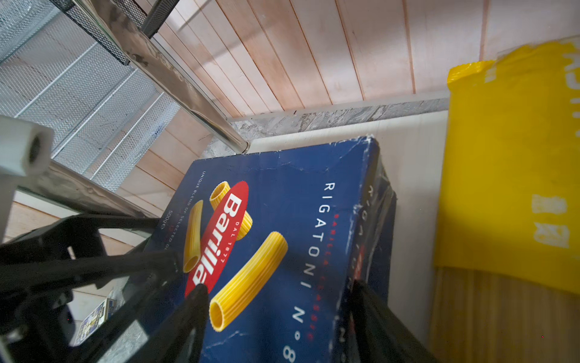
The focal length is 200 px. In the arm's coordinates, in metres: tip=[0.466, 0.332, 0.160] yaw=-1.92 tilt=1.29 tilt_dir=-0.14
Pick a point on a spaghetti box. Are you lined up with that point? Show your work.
Spaghetti box: at (276, 223)
Where the gripper would land if lowered vertically: (279, 296)
Gap right in the picture ≈ -0.001 m
Gap up in the picture ≈ 0.037 m
Picture right, in the arm's axes = (cos(yaw), sin(yaw)) = (cos(-1.92), sin(-1.92)) = (-0.342, -0.940)
Picture up, in the arm's axes = (-sin(yaw), cos(yaw)) = (0.940, -0.342)
Move = gap right · picture right + gap up · picture up = -0.001 · (-0.342, -0.940) + 0.037 · (0.940, -0.342) = (0.035, -0.012) m
Target = tip + move = (0.466, 0.332) + (0.035, -0.012) = (0.501, 0.320) m
Distance to move = √(0.035² + (-0.012)²) = 0.037 m
Lined up (within 0.02 m)? 0.037 ≥ 0.02, so no
